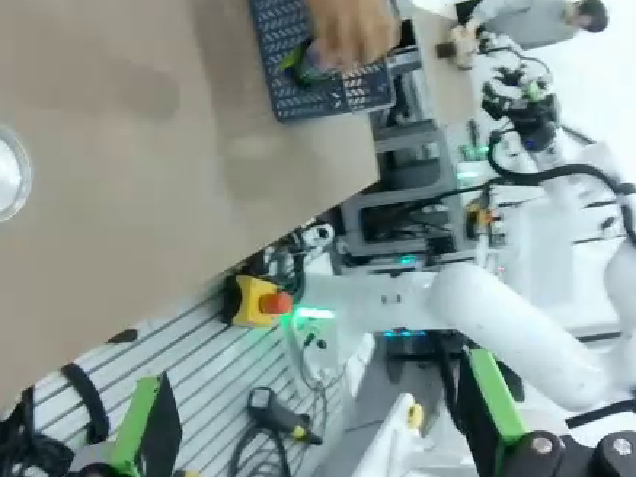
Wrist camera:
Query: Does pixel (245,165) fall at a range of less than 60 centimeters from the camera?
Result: nope
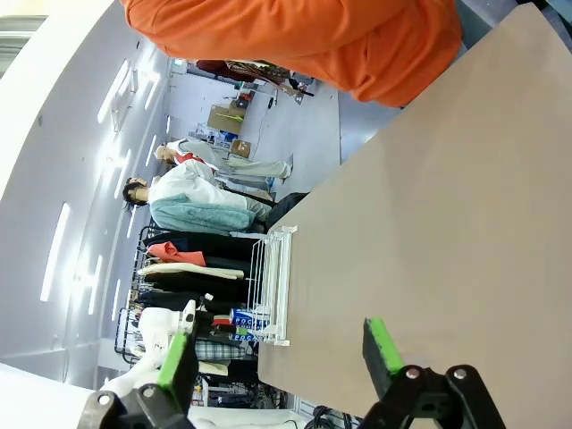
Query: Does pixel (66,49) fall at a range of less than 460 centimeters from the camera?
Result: yep
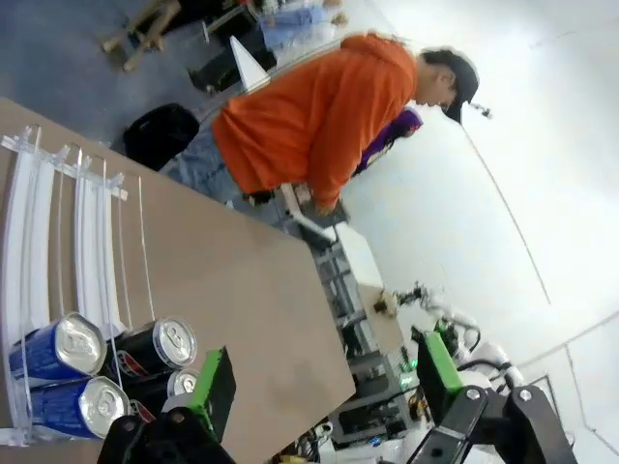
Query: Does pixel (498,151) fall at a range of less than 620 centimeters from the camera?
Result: yep
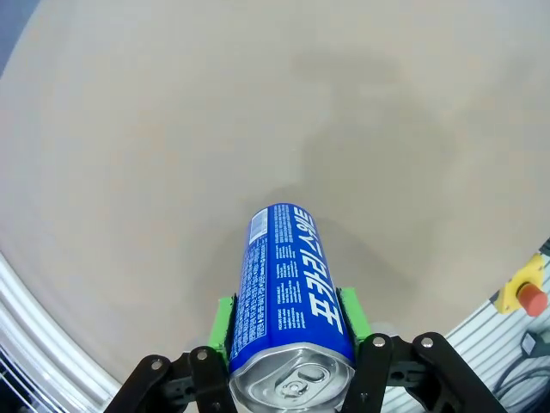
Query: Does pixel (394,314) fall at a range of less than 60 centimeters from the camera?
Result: yep
